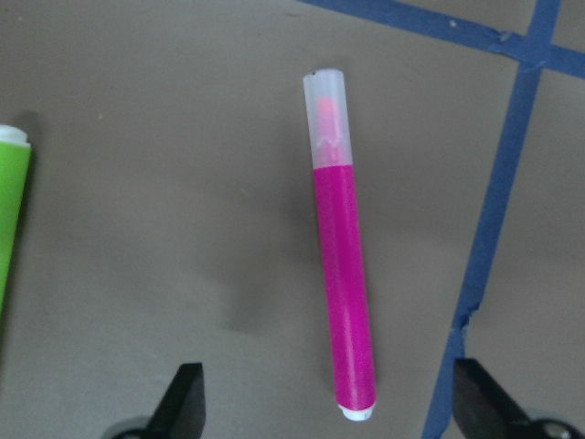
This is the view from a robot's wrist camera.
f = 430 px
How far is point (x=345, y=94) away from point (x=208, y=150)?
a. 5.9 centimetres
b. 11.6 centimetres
a
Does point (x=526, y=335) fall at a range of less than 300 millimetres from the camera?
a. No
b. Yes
b
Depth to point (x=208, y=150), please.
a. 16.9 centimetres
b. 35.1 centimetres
a
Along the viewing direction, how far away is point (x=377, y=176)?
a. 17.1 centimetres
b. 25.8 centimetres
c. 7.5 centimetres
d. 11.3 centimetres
a
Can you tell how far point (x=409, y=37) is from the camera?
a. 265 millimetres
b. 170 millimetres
b
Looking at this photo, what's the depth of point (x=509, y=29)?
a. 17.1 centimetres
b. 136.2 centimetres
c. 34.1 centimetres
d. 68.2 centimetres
a
